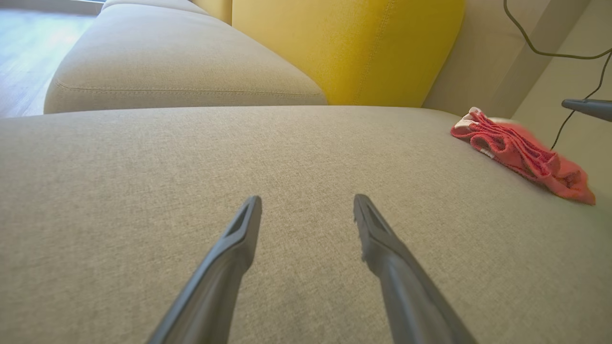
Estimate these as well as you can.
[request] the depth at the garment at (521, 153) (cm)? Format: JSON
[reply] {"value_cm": 29.4}
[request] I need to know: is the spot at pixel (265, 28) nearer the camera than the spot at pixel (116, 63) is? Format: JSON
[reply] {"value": false}
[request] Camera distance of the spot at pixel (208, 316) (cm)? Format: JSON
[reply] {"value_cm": 5.9}
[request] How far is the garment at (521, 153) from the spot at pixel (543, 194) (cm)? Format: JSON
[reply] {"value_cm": 5.7}
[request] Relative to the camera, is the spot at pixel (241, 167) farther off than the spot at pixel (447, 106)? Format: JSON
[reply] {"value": false}
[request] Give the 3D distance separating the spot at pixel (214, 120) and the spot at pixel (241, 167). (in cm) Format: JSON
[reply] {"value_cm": 9.5}
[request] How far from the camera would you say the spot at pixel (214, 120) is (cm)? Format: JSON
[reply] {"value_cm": 24.8}
